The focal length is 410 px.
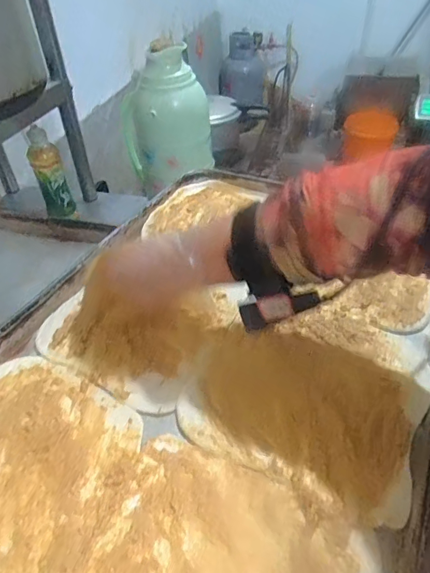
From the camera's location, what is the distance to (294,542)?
0.282 m

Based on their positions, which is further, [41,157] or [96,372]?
[41,157]

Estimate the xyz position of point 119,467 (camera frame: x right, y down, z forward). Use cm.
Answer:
(-7.5, 14.2, 32.3)

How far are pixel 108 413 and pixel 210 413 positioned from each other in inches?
3.53

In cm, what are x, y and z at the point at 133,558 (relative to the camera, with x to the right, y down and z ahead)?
(-5.5, 18.3, 27.7)

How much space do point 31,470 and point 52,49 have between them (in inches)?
33.33

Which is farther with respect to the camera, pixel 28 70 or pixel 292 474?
pixel 28 70

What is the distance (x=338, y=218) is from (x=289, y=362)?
157mm

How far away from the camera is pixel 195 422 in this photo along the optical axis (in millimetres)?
350

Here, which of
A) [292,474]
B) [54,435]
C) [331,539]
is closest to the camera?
[331,539]

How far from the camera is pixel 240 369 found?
0.389m

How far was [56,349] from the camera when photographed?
41.4 centimetres

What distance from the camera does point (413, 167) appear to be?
27.3 centimetres

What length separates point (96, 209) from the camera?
1.081m

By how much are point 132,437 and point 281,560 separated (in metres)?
0.144

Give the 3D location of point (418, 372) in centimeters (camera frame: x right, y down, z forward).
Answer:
(18.9, 8.0, 38.3)

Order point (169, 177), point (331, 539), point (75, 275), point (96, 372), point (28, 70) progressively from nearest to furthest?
point (331, 539), point (96, 372), point (75, 275), point (28, 70), point (169, 177)

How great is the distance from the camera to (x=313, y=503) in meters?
0.298

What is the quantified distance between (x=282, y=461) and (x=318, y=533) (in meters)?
0.055

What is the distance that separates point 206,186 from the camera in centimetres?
65.2

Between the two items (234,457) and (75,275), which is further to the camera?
(75,275)

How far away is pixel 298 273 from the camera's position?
32.8 centimetres

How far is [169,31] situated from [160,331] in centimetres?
263.7
